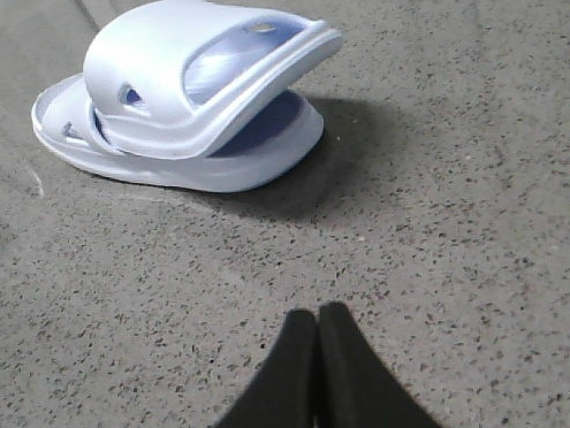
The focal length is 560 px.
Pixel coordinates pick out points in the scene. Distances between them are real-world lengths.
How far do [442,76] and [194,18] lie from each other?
5.70 inches

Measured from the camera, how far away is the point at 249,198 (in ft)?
1.01

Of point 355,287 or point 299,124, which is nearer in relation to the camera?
point 355,287

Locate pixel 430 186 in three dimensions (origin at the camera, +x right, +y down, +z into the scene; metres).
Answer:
(0.067, -0.013, 0.258)

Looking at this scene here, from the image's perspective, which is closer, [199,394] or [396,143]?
[199,394]

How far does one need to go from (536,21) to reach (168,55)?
0.714 ft

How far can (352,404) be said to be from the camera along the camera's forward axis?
3.06 inches

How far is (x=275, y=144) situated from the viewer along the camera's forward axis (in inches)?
11.55

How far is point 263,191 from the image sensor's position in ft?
1.01

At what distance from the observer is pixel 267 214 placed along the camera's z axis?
292mm

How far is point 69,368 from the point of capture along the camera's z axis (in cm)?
26.7

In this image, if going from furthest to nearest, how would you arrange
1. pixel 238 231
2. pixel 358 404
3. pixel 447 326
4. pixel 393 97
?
1. pixel 393 97
2. pixel 238 231
3. pixel 447 326
4. pixel 358 404

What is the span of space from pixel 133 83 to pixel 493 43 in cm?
20.7

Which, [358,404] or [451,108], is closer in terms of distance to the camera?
[358,404]

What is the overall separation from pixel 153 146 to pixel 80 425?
0.416 ft

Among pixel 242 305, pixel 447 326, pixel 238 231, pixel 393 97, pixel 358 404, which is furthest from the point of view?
pixel 393 97

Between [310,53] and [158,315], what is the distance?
0.456 feet

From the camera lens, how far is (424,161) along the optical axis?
0.27 metres

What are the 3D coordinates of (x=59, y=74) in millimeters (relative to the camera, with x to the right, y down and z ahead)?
(-242, -151, 621)

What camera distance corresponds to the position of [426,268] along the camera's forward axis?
0.737ft

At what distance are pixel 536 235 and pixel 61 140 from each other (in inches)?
12.07

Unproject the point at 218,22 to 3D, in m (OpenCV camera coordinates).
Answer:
(-0.032, -0.091, 0.267)

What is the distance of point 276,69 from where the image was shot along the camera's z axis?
0.24 meters
